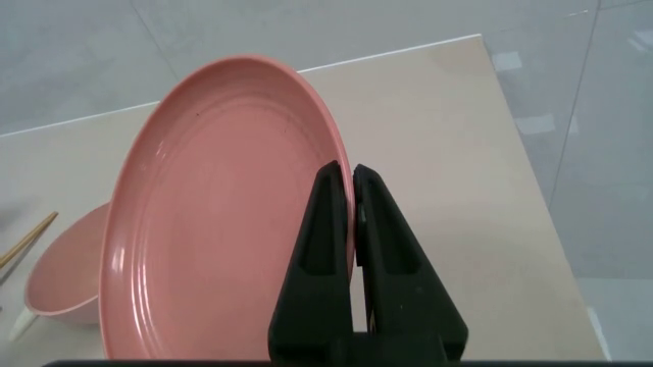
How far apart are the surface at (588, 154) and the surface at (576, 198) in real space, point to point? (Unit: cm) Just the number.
12.6
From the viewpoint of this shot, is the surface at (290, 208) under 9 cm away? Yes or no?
no
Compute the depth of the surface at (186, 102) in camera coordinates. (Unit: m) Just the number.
0.171
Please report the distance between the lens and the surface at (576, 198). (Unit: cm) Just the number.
73.3
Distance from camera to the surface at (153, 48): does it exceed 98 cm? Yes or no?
no
